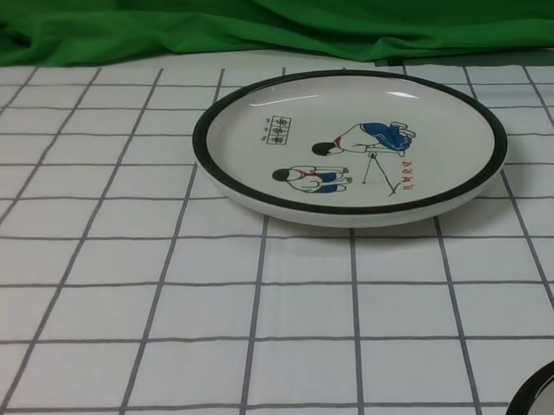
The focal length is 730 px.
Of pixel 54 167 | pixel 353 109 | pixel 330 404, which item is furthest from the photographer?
pixel 353 109

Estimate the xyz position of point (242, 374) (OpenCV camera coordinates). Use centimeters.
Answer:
(-1.4, 7.0, 30.9)

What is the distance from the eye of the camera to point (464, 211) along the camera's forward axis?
16.00 inches

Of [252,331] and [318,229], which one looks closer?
[252,331]

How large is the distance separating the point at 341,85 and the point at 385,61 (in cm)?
9.0

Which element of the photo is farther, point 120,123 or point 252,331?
point 120,123

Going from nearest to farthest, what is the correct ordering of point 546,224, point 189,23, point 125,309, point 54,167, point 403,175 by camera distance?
point 125,309, point 546,224, point 403,175, point 54,167, point 189,23

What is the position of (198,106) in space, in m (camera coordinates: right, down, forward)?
(-0.055, -0.071, 0.532)

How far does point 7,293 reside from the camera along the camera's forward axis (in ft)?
1.197

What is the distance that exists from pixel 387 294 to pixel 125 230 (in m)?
0.148

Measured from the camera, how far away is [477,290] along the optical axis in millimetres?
347

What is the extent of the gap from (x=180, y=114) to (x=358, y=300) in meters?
0.233

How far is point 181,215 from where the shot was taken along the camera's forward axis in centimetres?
41.4

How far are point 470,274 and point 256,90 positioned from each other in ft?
0.703

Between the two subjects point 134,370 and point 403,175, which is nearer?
point 134,370

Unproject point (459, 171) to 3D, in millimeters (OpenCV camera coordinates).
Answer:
(107, -21, 422)

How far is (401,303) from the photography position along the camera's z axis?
342mm

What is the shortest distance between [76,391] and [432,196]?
0.193m

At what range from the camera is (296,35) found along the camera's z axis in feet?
2.009

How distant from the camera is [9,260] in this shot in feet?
1.268

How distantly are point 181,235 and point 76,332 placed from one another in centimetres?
8.1

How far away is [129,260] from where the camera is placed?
38.1 cm

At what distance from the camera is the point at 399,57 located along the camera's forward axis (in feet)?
1.945
